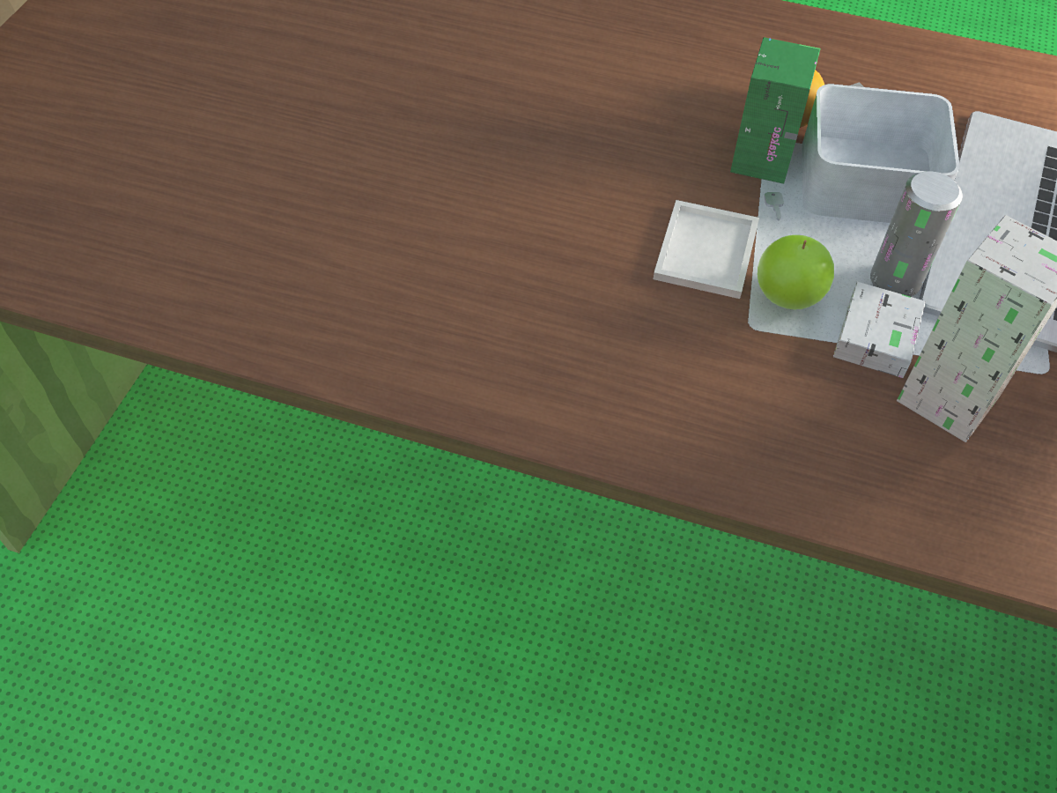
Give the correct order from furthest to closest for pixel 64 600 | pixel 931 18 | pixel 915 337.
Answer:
pixel 931 18 > pixel 64 600 > pixel 915 337

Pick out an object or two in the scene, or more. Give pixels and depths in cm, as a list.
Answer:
- bin (875,142): 125.7 cm
- key (774,202): 119.7 cm

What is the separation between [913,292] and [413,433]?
20.95 inches

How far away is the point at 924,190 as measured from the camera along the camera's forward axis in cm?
102.4

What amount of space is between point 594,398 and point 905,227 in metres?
0.34

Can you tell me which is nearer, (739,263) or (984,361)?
(984,361)

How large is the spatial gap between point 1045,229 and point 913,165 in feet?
0.53

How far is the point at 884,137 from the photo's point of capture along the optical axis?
1.25 m

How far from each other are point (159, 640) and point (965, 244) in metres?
1.24

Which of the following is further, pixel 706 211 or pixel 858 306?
pixel 706 211

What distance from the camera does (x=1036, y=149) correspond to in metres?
1.24

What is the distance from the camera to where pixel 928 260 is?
107.5 centimetres

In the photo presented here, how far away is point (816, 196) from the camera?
3.849 ft

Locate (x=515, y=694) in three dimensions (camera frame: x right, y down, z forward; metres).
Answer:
(-0.019, 0.436, 1.584)

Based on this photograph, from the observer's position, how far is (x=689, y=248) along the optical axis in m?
1.16

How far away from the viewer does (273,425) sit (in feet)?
6.08

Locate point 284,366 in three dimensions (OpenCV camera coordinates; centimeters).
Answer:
(-24.0, -3.0, 106.3)

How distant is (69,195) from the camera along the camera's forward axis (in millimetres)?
1196
